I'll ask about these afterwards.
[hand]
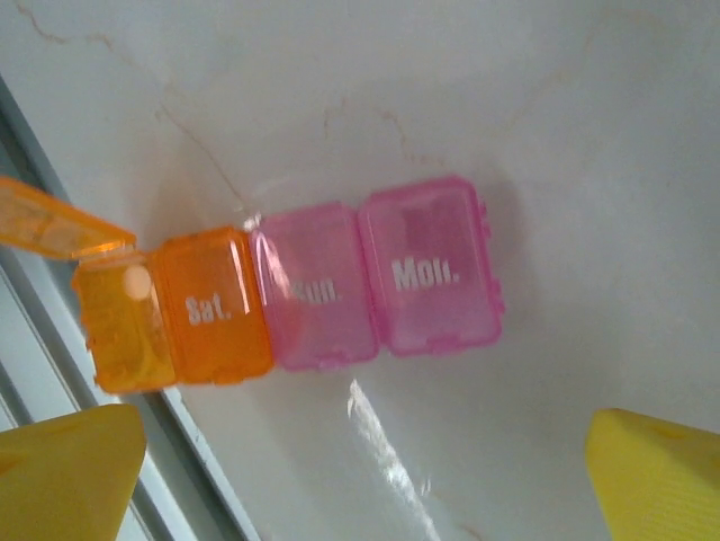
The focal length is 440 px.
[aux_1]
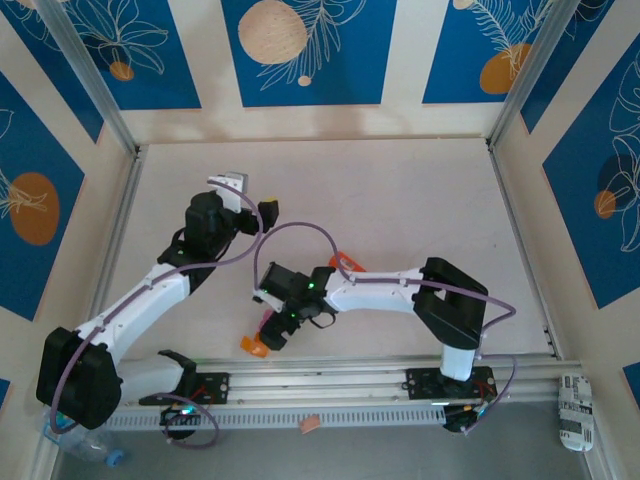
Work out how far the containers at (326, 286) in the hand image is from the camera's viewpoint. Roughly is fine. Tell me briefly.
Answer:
About 4in from the camera.
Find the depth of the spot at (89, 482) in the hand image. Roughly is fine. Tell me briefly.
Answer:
3in.
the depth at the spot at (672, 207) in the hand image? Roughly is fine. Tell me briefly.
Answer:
It's roughly 4in from the lens.
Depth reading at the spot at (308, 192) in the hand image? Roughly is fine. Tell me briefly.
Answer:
Looks like 5in.
